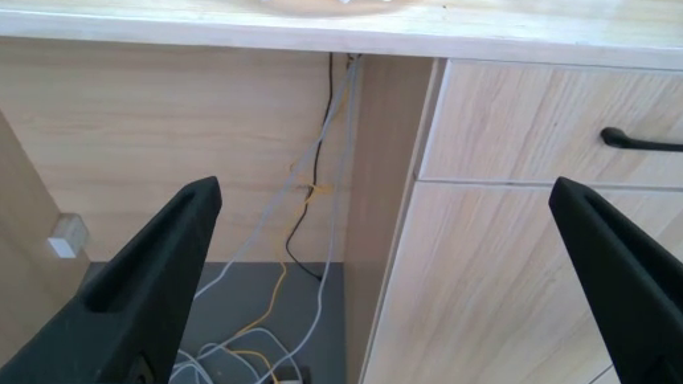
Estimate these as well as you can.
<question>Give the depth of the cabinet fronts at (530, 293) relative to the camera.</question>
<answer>About 57.5 centimetres</answer>
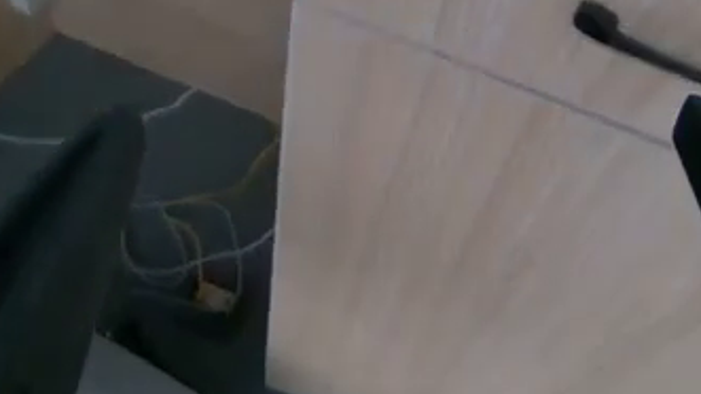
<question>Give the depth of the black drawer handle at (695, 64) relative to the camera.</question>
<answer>About 35.8 centimetres</answer>
